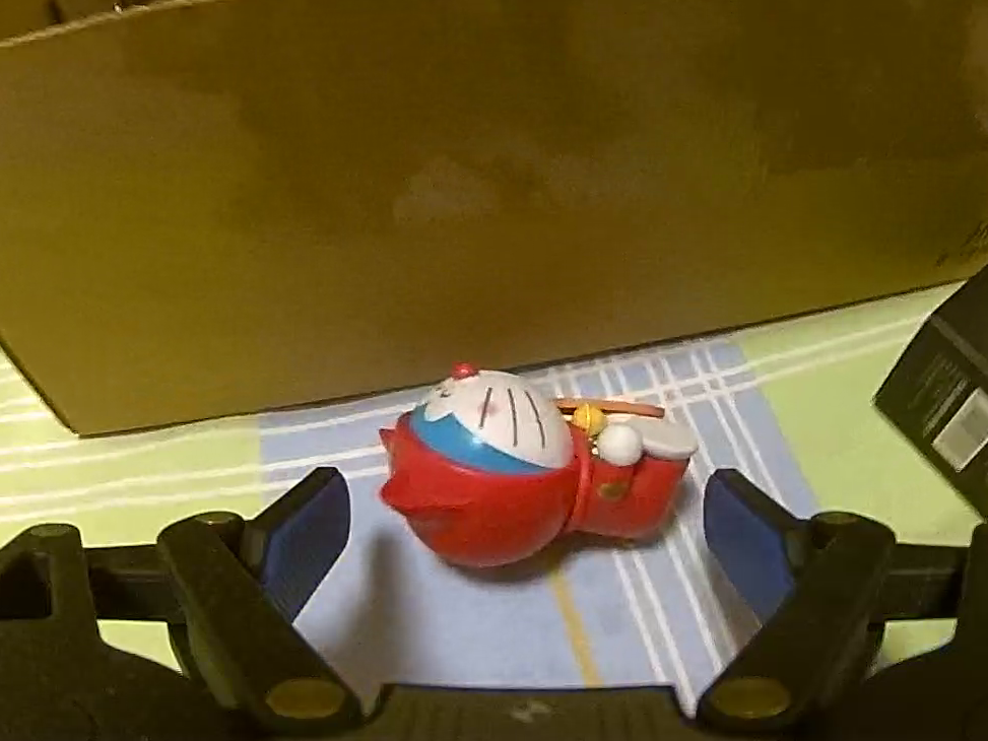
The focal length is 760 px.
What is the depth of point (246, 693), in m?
0.060
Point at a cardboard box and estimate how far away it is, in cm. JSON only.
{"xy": [575, 96], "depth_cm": 14.1}
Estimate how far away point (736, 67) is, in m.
0.144
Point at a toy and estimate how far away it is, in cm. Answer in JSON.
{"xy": [496, 472], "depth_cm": 15.1}
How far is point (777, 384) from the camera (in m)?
0.219
